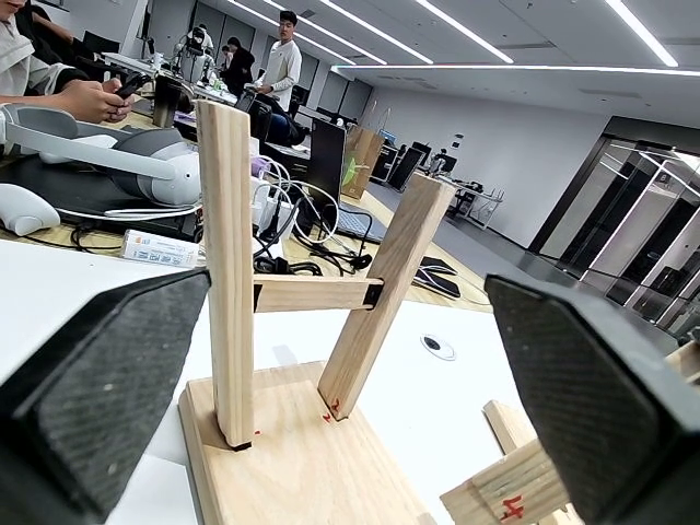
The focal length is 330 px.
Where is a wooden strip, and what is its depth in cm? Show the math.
Position in the image: (427, 199)
Edges: (329, 405), (435, 181)
Size in the image = √((435 - 329)² + (405 - 181)²) = 248 px
Actual size ≈ 20.2 cm
Distance = focal length × actual size / size in the image = 330 × 20.2 / 248 = 26.9 cm
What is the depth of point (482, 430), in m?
0.380
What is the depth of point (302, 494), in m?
0.215
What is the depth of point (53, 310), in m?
0.299
